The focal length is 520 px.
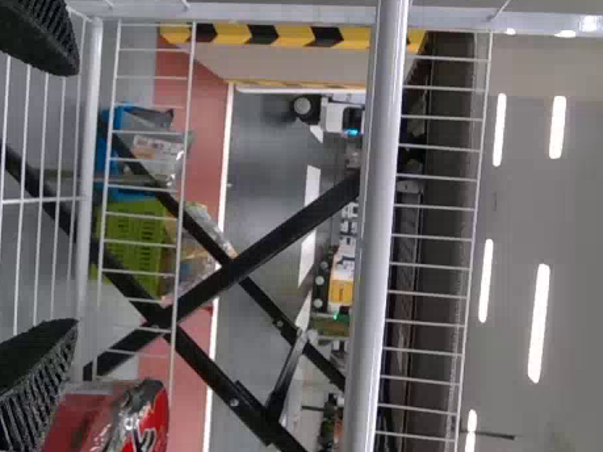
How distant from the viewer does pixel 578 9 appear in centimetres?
136.0

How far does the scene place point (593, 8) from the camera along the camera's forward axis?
1355 mm

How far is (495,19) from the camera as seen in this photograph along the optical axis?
440mm

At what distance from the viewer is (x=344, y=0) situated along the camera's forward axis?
4.749 ft

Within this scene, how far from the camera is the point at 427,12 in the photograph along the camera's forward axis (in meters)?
0.45
